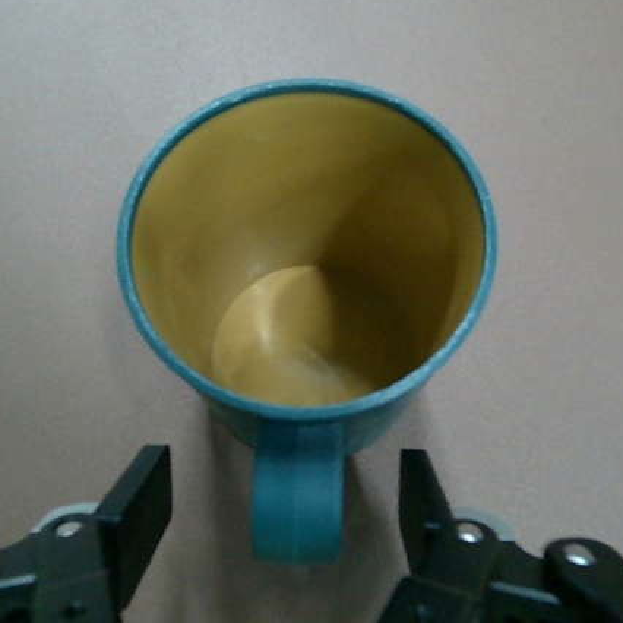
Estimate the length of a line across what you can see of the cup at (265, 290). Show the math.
Actual size ≈ 7.2 cm
Edge pixels: (123, 207), (423, 383)
Size in the image = sqrt((423 - 123)^2 + (383 - 207)^2) = 348 px
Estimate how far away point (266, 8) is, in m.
0.285
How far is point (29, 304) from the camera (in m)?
0.213
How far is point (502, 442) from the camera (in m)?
0.195
